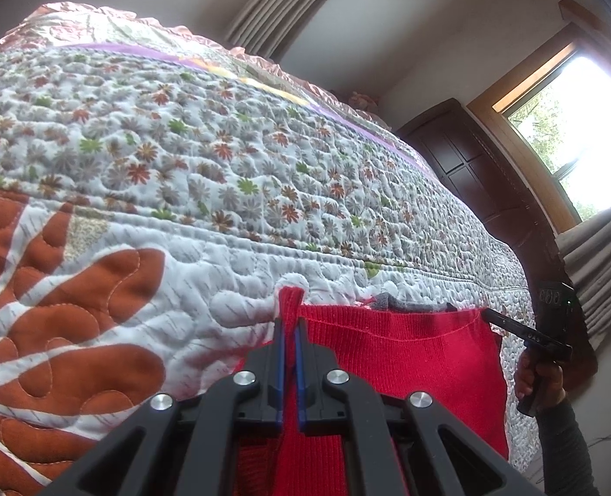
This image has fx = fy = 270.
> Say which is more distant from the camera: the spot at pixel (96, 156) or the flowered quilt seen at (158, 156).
the flowered quilt seen at (158, 156)
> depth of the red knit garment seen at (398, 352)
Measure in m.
0.167 m
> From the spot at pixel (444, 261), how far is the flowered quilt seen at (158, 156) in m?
0.326 m
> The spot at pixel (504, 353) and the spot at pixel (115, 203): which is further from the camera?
the spot at pixel (504, 353)
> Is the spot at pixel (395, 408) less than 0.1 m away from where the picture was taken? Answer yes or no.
yes
